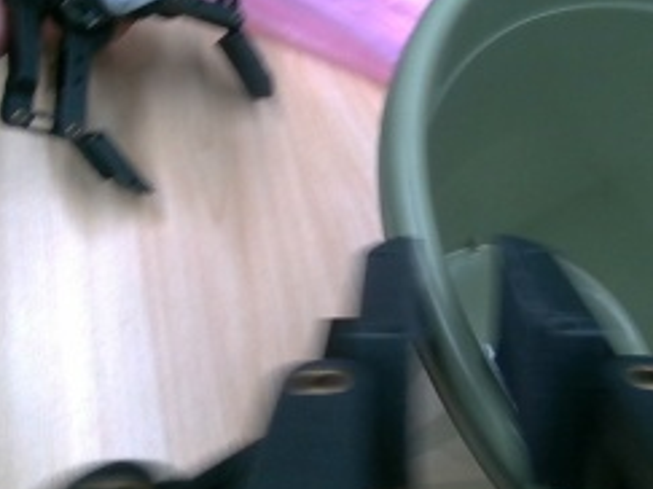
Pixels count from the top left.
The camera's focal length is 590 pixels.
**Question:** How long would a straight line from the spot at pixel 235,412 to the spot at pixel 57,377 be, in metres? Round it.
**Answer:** roughly 0.08 m

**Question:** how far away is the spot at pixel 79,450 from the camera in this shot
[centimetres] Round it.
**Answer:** I'd estimate 28 cm.

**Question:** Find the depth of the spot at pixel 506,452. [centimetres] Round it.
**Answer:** About 8 cm.

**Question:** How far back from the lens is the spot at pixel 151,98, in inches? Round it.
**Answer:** Roughly 14 in.

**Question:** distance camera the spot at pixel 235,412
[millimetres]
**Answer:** Estimated at 288 mm.

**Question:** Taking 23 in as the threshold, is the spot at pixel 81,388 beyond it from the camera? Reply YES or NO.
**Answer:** NO

